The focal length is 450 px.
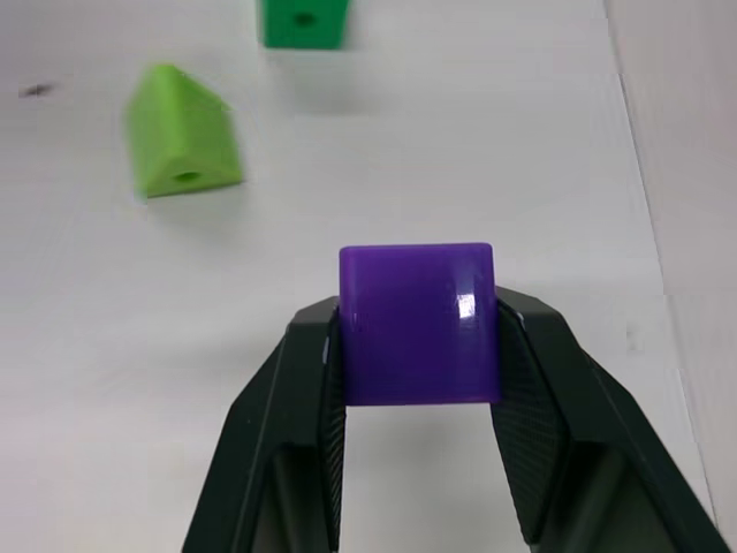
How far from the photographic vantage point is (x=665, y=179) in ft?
0.66

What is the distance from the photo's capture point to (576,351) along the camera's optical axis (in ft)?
0.23

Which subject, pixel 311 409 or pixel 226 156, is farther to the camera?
pixel 226 156

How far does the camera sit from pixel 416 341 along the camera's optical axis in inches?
3.25

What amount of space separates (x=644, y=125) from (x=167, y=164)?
0.667ft

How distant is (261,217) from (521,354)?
4.08 inches

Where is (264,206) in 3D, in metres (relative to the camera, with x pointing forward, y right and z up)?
(0.152, -0.035, 0.023)

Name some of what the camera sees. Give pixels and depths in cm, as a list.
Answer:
- purple block [417,323]: 8.3 cm

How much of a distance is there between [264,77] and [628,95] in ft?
0.54

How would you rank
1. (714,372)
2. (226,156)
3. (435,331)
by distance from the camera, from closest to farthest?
(435,331)
(226,156)
(714,372)

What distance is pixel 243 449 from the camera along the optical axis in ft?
0.20

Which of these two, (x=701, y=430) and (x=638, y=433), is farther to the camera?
(x=701, y=430)

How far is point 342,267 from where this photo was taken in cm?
8.5

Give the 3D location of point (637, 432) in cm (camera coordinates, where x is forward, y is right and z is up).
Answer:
(6.0, 3.7, -2.2)

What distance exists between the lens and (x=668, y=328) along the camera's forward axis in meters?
0.19

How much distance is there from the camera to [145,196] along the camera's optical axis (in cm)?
14.1

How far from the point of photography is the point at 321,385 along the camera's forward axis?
0.07 m

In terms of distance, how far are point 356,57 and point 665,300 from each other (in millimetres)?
163
